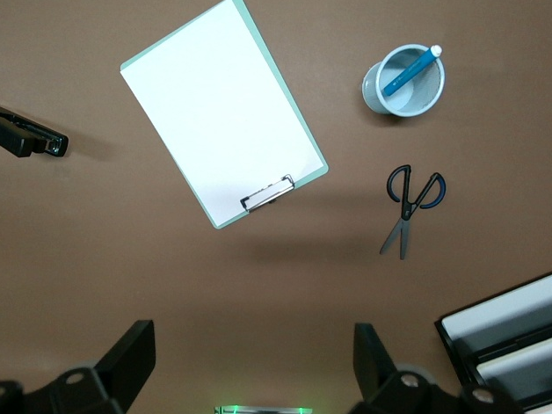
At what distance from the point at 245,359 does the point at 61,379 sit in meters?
0.598

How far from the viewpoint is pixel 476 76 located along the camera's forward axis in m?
0.524

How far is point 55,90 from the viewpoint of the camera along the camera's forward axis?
559mm

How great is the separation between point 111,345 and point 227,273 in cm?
27.8

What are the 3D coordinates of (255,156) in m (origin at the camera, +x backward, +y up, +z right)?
(-0.566, 0.083, -0.034)

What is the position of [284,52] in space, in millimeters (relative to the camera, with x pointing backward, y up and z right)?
(-531, 242, 13)

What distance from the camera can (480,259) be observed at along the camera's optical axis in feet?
1.929

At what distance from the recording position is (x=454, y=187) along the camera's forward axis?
0.564 metres

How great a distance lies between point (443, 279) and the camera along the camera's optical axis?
0.599 meters

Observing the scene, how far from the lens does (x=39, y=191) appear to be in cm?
59.8

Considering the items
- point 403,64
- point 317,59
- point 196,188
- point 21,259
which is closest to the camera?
point 403,64

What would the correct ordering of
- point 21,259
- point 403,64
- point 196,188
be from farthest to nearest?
point 21,259 > point 196,188 > point 403,64

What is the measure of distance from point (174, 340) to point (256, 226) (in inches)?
11.01

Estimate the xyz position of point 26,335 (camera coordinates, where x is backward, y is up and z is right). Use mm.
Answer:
(-662, -250, -485)

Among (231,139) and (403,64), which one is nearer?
(403,64)

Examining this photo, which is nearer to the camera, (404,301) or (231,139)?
(231,139)

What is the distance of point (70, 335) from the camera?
25.88 inches

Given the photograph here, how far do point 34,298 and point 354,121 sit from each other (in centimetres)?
67.0

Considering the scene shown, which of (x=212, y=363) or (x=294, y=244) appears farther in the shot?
(x=212, y=363)

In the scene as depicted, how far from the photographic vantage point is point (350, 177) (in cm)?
56.9

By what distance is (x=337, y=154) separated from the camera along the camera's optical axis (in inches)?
22.12

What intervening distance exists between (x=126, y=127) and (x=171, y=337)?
0.395 meters

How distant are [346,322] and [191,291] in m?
0.293
